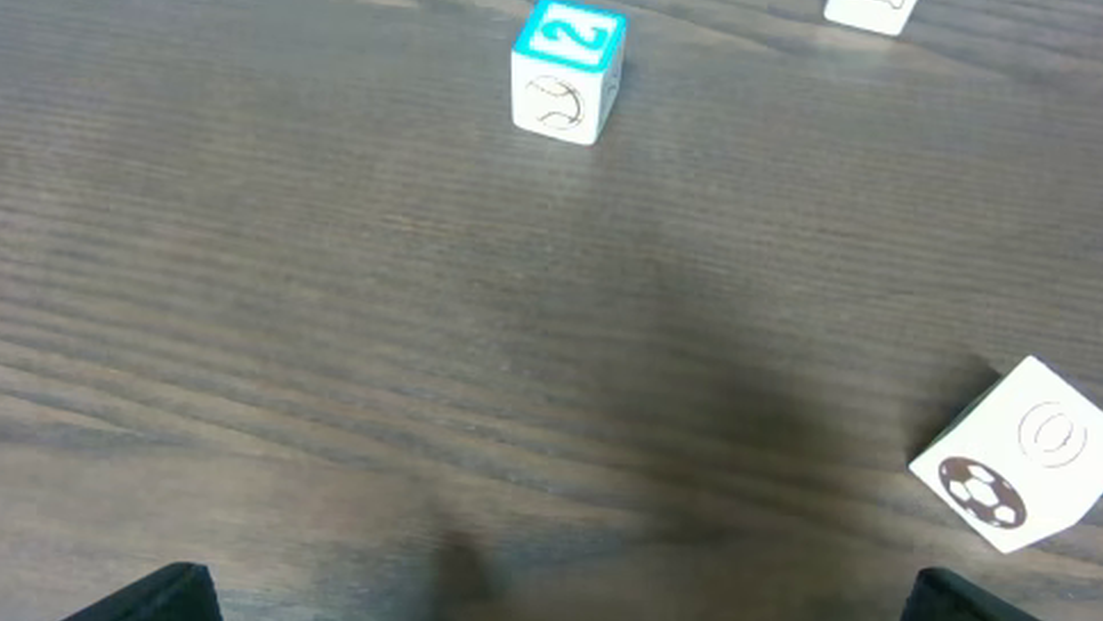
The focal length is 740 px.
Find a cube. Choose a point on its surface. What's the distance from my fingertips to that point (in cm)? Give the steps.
Where the fingertips would meet: pixel (547, 605), depth: about 9.5 cm
Cube: pixel (572, 42), depth: about 22.5 cm
Forward = object depth - fingertip depth = 22.5 - 9.5 = 13.0 cm
Right of the fingertips: about 0.6 cm
Down from the fingertips: about -12.5 cm
Straight-line distance = sqrt(forward^2 + right^2 + down^2) = sqrt(13.0^2 + 0.6^2 + (-12.5)^2) = 18.0 cm
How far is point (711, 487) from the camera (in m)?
0.190
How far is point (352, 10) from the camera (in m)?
0.277
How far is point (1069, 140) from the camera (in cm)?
25.4
